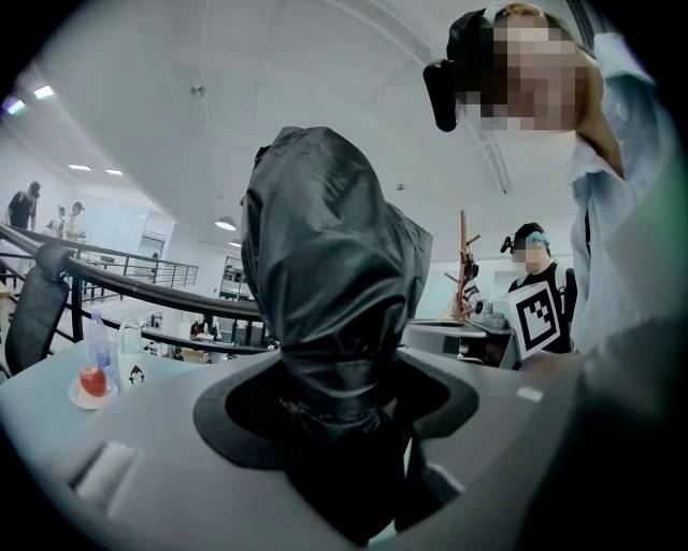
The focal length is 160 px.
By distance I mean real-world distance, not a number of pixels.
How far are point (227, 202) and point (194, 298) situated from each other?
492.8cm

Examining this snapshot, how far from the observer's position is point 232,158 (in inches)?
104.30

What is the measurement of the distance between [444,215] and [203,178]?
20.544 ft

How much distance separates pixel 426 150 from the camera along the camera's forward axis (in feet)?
7.173

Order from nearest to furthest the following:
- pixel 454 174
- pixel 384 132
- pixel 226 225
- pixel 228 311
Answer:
pixel 228 311, pixel 384 132, pixel 454 174, pixel 226 225

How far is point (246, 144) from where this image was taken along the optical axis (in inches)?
93.43

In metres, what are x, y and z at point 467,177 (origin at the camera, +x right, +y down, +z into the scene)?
(2.435, -1.867, 2.425)

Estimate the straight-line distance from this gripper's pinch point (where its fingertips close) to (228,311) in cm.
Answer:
79.8

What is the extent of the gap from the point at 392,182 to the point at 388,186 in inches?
6.93

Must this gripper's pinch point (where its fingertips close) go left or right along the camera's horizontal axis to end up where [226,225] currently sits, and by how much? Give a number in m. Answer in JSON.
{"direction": "left", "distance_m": 2.815}

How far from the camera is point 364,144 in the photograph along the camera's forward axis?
239.1 centimetres

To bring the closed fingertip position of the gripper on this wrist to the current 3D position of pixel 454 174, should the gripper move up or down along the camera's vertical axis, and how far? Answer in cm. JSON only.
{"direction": "up", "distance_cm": 195.7}

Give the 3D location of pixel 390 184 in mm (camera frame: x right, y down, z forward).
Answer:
(1084, -1962, 3269)

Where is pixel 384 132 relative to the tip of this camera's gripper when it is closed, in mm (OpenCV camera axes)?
(667, -2287, 1963)

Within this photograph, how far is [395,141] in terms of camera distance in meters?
2.195

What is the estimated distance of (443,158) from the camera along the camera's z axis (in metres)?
2.238

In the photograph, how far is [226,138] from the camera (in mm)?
2134

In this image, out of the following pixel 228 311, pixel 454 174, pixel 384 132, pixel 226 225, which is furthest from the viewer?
pixel 226 225

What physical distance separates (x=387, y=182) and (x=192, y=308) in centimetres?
381.0

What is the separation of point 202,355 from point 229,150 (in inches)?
249.29

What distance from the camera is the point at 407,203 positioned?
12.472 ft

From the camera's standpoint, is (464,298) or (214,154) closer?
(464,298)

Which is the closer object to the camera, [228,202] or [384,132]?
[384,132]

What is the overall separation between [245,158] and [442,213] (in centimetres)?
483.9

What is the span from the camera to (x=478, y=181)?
2.390 m

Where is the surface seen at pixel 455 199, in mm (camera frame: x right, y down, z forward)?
(2653, -1716, 3164)
